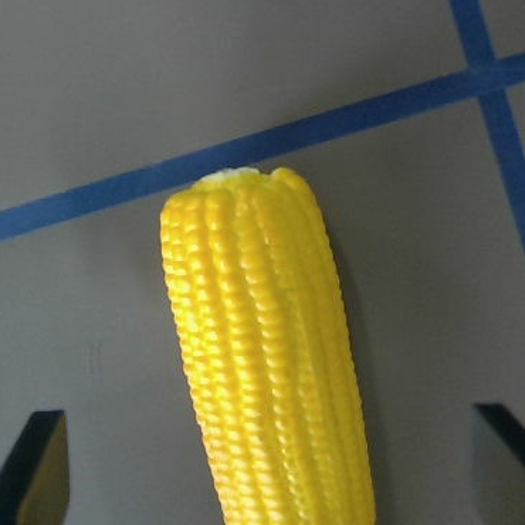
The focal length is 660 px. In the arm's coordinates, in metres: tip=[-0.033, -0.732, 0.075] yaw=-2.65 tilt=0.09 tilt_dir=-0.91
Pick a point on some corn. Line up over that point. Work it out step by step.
Corn: at (270, 342)
Where the gripper would land: (256, 388)
Error right in the picture ~ 0.004 m
Error up in the picture ~ 0.012 m
Picture right, in the arm's axes = (cos(yaw), sin(yaw)) = (cos(-2.65), sin(-2.65)) = (-0.882, -0.472)
Picture up, in the arm's axes = (-sin(yaw), cos(yaw)) = (0.472, -0.882)
Move = error right * picture right + error up * picture up = 0.004 * (-0.882, -0.472) + 0.012 * (0.472, -0.882) = (0.002, -0.012) m
Goal = tip + move = (-0.033, -0.732) + (0.002, -0.012) = (-0.031, -0.744) m
Length of the move = sqrt(0.002**2 + (-0.012)**2) = 0.012 m
Already lined up (within 0.02 m)? 0.012 < 0.02, so yes
